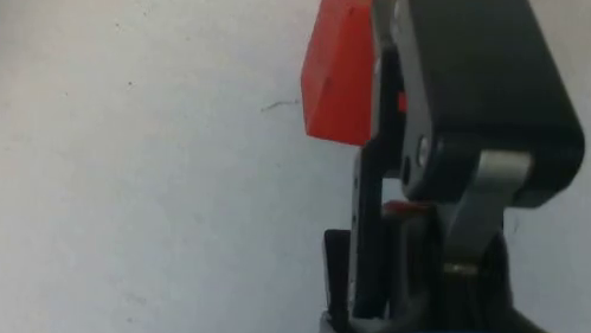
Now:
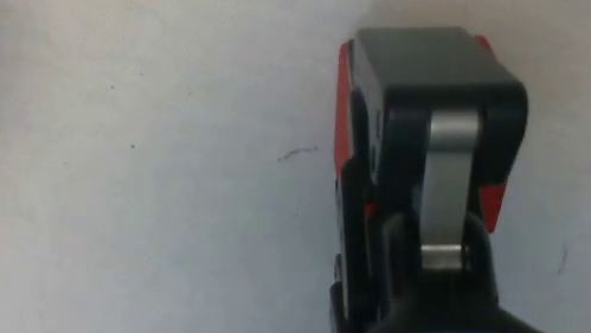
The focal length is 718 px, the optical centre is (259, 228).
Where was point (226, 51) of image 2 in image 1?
[225, 0]
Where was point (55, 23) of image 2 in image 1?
out of view
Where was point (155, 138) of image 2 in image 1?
[152, 77]
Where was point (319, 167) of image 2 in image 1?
[300, 121]
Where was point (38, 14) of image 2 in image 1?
out of view
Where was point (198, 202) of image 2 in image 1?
[185, 144]
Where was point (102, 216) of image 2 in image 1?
[94, 149]
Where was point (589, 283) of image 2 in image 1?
[538, 258]
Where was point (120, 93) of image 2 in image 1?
[123, 30]
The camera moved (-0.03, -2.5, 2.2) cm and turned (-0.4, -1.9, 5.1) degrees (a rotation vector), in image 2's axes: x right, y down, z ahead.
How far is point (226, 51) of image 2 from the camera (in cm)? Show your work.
Same point in image 1: (225, 0)
Lens distortion: small
With the camera's turn undone = (225, 0) rotated by (0.4, 1.9, -5.1) degrees = (228, -2)
Disparity in y = -2 − 51 = -53 px
Pixels from centre = -2 − 228 = -230 px
Depth = (focal length × move down − pixels from centre × move ahead) ÷ disparity = (718 × (-2.5) − (-230) × 2.2) ÷ (-53) = (-1795 − (-506)) ÷ (-53) = -1289 ÷ (-53) = 24.3 cm
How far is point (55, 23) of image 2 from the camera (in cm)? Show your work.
Same point in image 1: out of view, so can't triangulate
Estimated depth ≈ 24.2 cm
